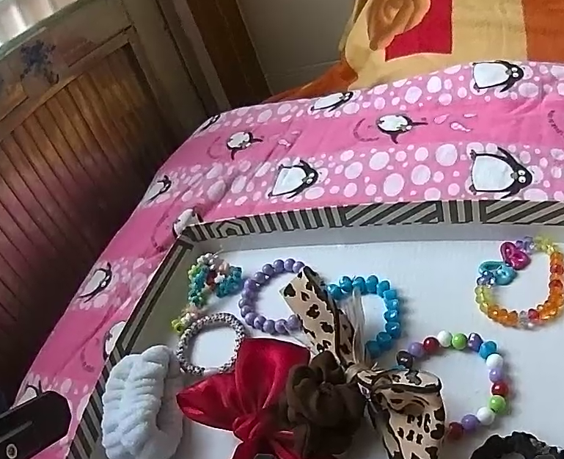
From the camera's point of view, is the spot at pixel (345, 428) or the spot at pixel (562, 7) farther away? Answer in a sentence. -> Ranking the spot at pixel (562, 7) and the spot at pixel (345, 428) by depth, the farther comes out as the spot at pixel (562, 7).
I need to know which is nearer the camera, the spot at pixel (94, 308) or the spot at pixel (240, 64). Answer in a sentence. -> Of the spot at pixel (240, 64) and the spot at pixel (94, 308), the one nearer the lens is the spot at pixel (94, 308).
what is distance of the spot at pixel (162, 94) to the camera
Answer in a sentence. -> Along the camera's viewing axis, the spot at pixel (162, 94) is 74.4 cm out.
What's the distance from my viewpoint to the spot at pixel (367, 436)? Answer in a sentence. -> Seen from the camera, the spot at pixel (367, 436) lies at a depth of 22.2 cm.
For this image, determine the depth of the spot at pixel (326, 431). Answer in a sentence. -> The spot at pixel (326, 431) lies at roughly 20.9 cm from the camera.
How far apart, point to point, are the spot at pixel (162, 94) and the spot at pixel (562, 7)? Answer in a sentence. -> From the spot at pixel (162, 94) to the spot at pixel (562, 7) it is 60.5 cm.
